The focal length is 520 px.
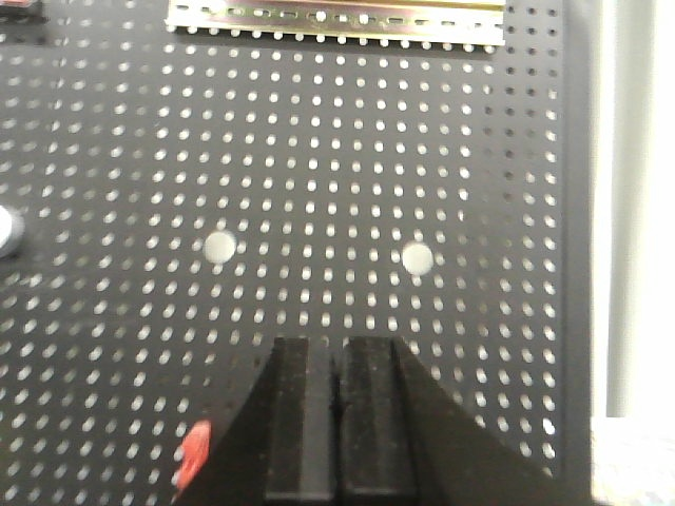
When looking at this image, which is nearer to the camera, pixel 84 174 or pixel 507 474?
pixel 507 474

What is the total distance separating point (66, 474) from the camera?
1.164 feet

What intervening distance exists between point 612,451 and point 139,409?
340mm

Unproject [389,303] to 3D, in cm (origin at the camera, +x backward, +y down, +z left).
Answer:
(-36.8, 4.7, -3.8)

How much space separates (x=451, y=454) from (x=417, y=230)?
1.011ft

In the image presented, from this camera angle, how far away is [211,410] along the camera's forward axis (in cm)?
36.0

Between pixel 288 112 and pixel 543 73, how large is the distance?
19.9 centimetres

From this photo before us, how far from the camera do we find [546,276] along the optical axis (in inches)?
14.85

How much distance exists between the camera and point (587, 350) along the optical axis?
0.374 m

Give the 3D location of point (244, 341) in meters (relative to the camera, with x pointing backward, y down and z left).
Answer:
(-0.364, 0.073, 0.064)

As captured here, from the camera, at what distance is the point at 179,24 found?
1.264ft

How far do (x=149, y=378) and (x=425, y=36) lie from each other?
320 mm

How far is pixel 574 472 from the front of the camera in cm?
36.3

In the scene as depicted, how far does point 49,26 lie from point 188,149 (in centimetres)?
14.0

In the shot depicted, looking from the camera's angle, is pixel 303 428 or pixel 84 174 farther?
pixel 84 174

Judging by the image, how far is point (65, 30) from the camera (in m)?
0.386

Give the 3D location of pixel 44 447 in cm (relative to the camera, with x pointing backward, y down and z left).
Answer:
(-35.5, 14.3, 19.7)

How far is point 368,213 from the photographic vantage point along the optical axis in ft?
1.221

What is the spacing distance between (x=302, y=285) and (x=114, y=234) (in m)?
0.136

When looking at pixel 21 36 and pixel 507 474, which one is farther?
pixel 21 36

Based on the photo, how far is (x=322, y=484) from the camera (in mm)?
70
